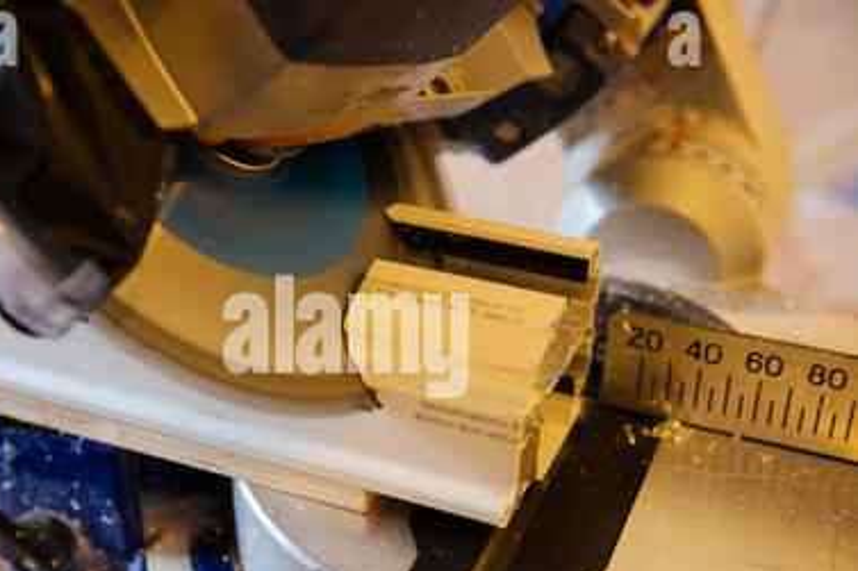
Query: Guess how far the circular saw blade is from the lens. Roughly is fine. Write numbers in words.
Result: seven hundred twenty-eight millimetres
